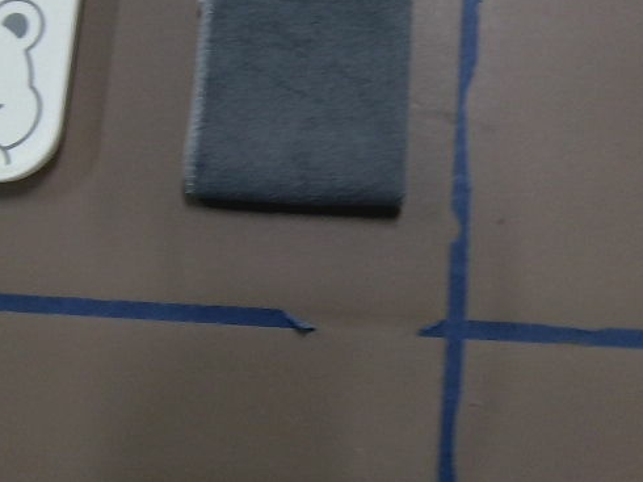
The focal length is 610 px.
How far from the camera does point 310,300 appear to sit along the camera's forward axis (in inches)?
12.74

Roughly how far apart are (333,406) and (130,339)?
0.115m

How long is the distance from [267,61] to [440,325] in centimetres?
16.8

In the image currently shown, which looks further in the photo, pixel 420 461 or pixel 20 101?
pixel 20 101

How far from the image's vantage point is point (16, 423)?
0.322 metres

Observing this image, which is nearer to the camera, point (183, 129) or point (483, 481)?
point (483, 481)

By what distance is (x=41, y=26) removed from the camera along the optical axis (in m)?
0.341

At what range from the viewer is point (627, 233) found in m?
0.324

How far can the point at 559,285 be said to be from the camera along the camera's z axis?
1.056ft

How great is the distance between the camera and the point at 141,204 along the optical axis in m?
0.331

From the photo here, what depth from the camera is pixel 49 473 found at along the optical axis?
1.045 feet

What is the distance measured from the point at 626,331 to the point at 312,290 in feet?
0.532

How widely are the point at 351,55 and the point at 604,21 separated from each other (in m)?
0.139

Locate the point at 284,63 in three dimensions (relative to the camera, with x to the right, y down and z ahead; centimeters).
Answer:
(-2.0, -9.5, 32.7)

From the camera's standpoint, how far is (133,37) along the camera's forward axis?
34.1cm

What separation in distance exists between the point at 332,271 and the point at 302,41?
125 mm

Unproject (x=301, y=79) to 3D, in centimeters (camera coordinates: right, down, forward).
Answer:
(-1.1, -8.7, 32.6)

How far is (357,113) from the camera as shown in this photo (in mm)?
320

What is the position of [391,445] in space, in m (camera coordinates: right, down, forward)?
(0.036, 0.106, 0.315)

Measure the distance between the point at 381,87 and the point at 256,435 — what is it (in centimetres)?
19.3

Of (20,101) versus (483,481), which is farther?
(20,101)
